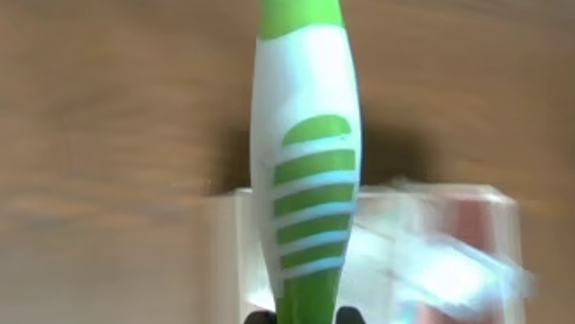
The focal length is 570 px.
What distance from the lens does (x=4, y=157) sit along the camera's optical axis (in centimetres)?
36.3

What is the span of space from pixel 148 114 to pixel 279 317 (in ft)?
1.113

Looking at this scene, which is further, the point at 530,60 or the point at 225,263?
the point at 530,60

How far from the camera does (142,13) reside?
0.409m

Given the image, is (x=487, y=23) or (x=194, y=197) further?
(x=487, y=23)

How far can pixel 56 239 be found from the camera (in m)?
0.370

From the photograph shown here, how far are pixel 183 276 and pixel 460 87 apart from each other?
0.975ft

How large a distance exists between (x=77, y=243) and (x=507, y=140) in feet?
1.261

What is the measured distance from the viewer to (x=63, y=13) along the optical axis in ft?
1.271

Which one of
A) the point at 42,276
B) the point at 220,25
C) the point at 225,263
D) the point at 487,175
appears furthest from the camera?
the point at 487,175

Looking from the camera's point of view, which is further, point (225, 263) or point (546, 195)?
point (546, 195)

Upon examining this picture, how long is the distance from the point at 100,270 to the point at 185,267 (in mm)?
57

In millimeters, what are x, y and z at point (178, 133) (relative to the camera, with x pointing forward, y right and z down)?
(409, -79, -21)

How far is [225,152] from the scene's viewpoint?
0.421 meters

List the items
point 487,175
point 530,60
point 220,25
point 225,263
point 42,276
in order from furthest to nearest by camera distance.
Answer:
point 530,60 → point 487,175 → point 220,25 → point 225,263 → point 42,276

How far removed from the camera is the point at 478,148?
0.513m

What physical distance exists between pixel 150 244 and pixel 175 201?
0.112 feet

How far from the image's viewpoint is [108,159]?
15.28 inches

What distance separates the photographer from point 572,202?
0.550 m

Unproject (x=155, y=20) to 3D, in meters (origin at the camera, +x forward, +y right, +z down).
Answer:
(0.412, -0.097, -0.105)

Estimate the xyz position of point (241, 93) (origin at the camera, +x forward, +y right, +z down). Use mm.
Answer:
(433, -35, -53)

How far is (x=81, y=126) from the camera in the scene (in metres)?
0.384

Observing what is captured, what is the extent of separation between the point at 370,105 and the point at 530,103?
181 millimetres
